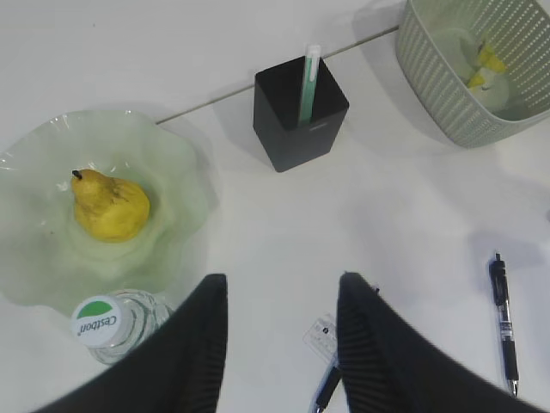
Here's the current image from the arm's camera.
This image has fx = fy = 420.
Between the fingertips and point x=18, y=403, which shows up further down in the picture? Point x=18, y=403.
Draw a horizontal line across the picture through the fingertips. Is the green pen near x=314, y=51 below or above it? Above.
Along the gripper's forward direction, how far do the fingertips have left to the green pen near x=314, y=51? 35.1 cm.
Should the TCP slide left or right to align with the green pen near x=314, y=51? Right.
